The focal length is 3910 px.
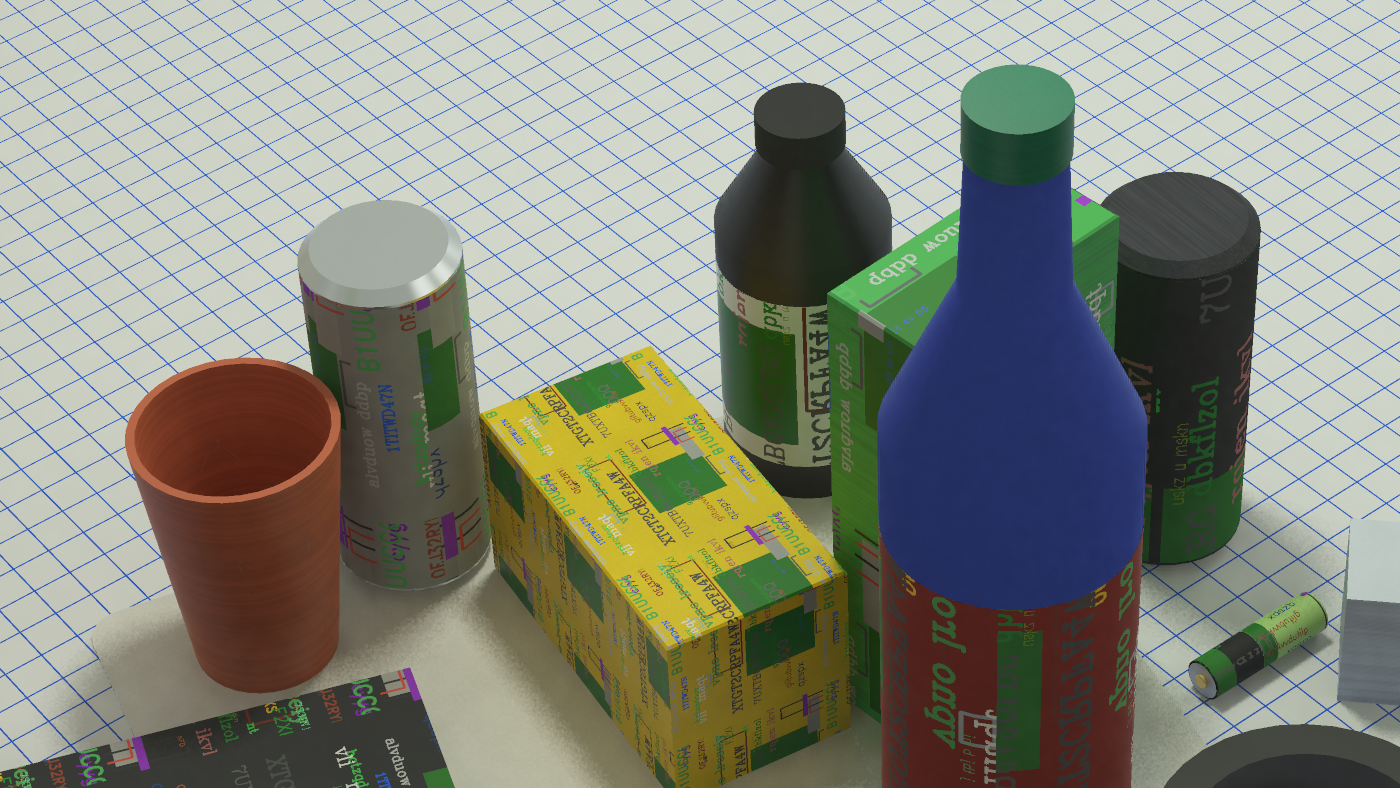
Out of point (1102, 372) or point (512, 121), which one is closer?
point (1102, 372)

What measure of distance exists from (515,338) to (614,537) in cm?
20.0

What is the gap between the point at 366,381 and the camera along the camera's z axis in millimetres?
1258

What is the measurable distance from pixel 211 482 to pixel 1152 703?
0.32 m

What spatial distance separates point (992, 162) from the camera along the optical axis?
3.353ft

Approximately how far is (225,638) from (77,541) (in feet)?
0.34

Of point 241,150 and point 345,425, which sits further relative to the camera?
point 241,150

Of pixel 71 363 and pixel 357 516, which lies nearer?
pixel 357 516

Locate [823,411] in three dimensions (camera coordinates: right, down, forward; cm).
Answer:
(4.2, 0.6, 132.6)

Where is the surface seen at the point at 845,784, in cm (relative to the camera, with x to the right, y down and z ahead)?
(4.7, 12.5, 125.3)

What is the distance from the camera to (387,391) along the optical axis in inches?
49.63

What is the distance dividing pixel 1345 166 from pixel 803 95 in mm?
287

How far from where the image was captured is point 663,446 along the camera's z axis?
126.9 cm

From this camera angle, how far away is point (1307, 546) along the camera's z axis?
1.33 meters

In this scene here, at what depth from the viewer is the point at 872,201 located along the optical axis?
129.5 centimetres

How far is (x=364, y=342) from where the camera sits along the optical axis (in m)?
1.25

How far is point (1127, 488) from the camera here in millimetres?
1087

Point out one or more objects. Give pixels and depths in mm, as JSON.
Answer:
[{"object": "battery", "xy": [1258, 645], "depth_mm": 1274}]
